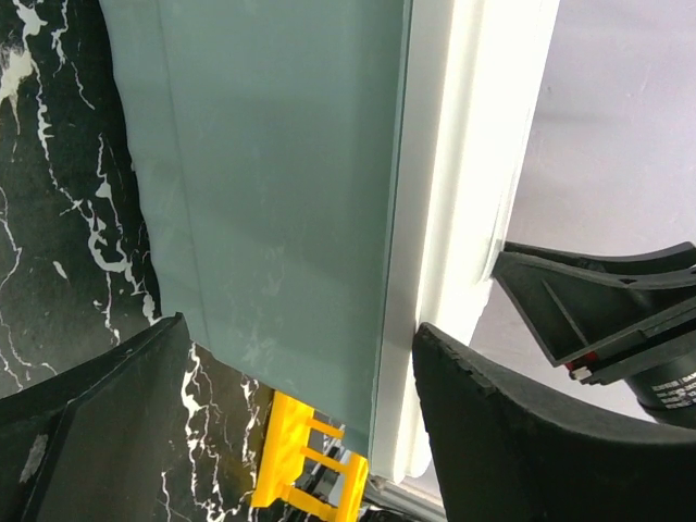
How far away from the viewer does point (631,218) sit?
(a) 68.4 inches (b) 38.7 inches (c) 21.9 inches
(c) 21.9 inches
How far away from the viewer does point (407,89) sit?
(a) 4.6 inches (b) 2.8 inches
(a) 4.6 inches
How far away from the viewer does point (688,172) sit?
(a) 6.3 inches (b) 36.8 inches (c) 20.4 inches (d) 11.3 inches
(c) 20.4 inches
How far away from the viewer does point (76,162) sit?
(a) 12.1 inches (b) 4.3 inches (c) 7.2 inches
(c) 7.2 inches
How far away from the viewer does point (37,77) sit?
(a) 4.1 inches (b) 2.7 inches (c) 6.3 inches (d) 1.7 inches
(c) 6.3 inches
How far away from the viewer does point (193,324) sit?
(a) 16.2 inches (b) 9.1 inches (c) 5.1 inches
(b) 9.1 inches
